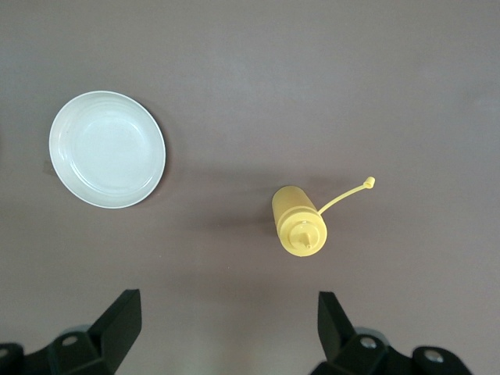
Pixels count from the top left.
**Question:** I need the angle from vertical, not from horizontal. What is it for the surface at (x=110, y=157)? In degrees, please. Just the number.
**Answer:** 89

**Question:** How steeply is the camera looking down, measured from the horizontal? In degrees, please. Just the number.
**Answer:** 78

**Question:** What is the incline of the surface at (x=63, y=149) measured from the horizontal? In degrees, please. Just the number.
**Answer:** 26

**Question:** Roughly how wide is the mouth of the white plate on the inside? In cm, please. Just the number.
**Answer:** 18.6

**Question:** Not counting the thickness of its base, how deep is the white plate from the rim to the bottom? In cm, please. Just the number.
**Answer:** 1.7

